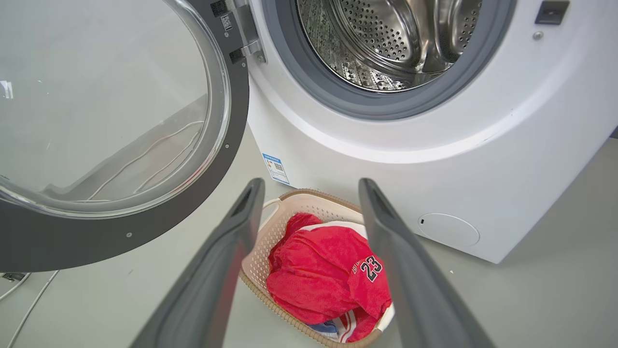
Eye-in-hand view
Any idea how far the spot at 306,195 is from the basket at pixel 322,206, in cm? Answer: ~4 cm
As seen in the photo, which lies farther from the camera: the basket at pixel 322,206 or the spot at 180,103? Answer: the basket at pixel 322,206
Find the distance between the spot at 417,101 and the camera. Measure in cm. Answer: ~36 cm
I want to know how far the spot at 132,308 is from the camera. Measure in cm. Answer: ~59 cm
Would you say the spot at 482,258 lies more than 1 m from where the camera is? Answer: no
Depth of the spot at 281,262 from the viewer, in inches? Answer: ~21 in
